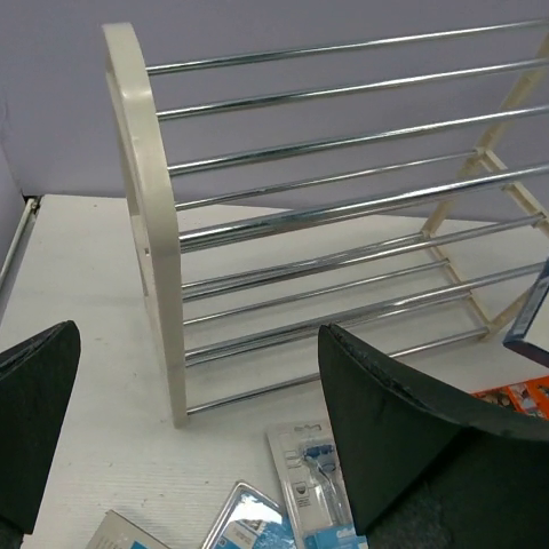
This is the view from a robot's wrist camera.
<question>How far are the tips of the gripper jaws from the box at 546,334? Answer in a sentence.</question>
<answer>From the fingertips, the distance to the box at 546,334 comes to 20.3 centimeters.</answer>
